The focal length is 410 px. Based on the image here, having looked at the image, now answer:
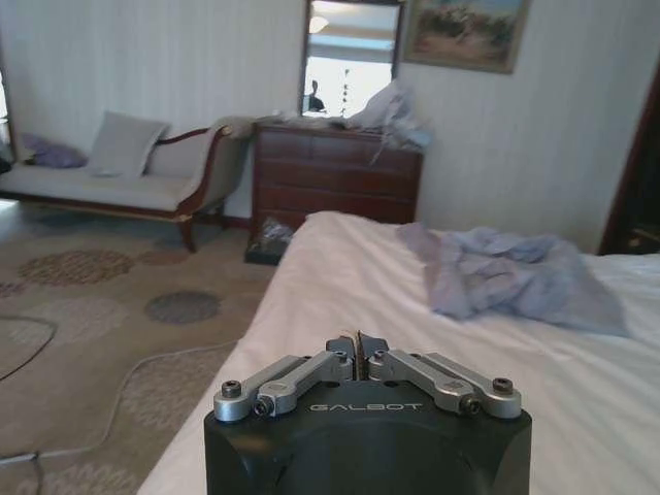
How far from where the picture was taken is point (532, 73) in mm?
2907

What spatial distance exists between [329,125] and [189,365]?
5.982 feet

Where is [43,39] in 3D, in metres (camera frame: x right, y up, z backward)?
(-2.176, 1.610, -3.051)

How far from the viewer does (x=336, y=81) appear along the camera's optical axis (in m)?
2.982

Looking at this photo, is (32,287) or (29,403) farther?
(32,287)

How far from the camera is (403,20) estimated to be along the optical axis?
285.0cm

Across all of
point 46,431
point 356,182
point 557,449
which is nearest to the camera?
point 557,449

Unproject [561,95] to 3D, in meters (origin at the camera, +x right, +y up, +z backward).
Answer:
(1.670, 1.145, -2.935)

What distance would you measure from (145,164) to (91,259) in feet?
3.051

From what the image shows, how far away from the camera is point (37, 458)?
3.563 feet

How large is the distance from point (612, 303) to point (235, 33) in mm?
3008

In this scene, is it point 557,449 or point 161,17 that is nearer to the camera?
point 557,449

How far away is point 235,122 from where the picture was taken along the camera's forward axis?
8.205ft

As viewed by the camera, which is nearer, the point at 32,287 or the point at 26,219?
the point at 32,287

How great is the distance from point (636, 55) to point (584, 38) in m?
0.386

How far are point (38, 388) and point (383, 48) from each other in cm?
280.6

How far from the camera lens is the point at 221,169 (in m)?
2.696

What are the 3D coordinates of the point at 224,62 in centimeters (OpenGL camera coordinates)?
(-80.3, 142.1, -301.8)

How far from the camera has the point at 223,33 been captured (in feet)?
9.716

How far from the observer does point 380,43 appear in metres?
2.890

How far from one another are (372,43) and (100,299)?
7.924ft

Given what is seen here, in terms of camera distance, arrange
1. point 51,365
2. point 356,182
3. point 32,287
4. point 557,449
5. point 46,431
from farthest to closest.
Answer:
point 356,182 → point 32,287 → point 51,365 → point 46,431 → point 557,449

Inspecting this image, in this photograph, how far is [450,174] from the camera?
3.156 meters
